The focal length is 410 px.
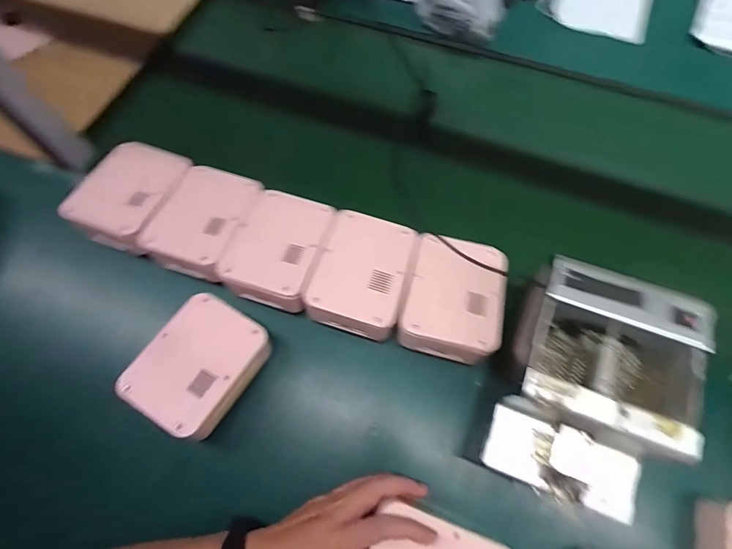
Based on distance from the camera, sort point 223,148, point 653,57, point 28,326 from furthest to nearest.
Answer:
point 653,57
point 28,326
point 223,148

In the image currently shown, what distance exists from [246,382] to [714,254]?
0.79 m

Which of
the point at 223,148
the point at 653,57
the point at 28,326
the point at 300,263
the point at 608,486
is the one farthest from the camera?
the point at 653,57

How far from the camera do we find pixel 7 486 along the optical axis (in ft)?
2.29

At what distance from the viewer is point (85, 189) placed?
487mm

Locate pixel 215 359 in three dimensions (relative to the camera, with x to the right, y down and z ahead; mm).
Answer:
(-157, 88, 425)

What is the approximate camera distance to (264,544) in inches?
13.87

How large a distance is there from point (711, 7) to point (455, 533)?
881 mm

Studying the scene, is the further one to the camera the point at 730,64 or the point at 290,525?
the point at 730,64

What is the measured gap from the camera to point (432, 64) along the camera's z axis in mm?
723

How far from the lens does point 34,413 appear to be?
0.69m

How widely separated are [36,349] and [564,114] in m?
0.99

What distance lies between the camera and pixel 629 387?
37.1cm

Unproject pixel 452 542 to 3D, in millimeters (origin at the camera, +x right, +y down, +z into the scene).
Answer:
(74, 231, 351)

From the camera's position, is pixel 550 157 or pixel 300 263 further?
pixel 550 157

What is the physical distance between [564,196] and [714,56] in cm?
30.1

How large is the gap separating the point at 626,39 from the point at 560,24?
4.41 inches

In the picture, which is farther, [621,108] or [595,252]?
[595,252]

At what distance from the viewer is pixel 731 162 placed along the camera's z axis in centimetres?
67.0

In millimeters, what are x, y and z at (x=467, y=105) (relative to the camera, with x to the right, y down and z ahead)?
(193, -322, 773)

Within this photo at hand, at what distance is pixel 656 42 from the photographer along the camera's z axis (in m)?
0.68

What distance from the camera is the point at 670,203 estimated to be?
741 millimetres

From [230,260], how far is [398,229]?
19.0cm
